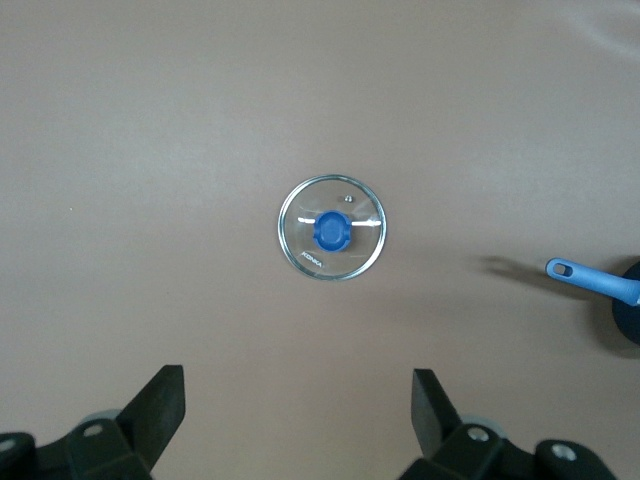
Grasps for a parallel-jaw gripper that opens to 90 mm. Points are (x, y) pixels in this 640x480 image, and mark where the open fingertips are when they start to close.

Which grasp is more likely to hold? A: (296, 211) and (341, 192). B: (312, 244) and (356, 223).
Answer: B

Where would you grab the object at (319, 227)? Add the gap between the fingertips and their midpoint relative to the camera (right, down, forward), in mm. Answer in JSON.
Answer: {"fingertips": [[307, 237], [356, 223]], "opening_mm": 79, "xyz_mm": [14, -21, 602]}

